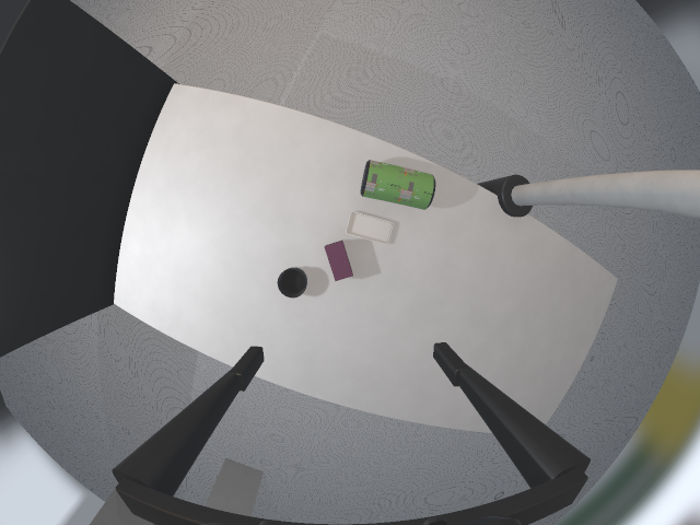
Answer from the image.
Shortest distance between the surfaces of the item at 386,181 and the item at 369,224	3.3 cm
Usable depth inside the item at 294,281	2.6 cm
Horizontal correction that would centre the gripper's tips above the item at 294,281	9.9 cm
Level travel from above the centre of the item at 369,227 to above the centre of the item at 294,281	17.2 cm
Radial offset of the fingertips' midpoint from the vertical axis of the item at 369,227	8.1 cm
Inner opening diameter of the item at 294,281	5.1 cm
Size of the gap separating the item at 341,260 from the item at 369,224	1.4 cm
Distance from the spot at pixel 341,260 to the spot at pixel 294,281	10.5 cm
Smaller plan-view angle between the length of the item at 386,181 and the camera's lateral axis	11°
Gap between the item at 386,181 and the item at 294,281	17.2 cm
